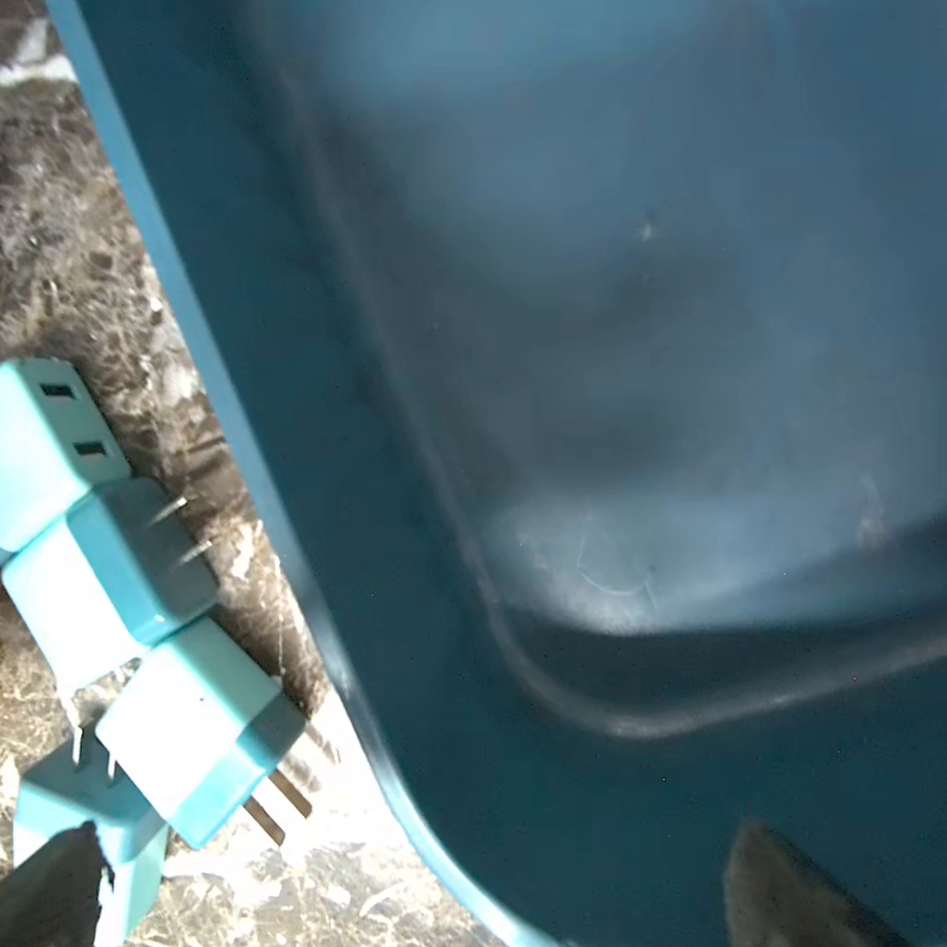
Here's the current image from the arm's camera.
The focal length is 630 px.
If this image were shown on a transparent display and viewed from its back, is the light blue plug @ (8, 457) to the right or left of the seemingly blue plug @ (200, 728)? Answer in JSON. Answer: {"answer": "right"}
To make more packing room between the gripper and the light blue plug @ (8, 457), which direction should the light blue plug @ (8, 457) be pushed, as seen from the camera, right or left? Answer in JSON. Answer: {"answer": "left"}
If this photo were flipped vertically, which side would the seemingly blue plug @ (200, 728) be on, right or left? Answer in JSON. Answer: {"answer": "left"}
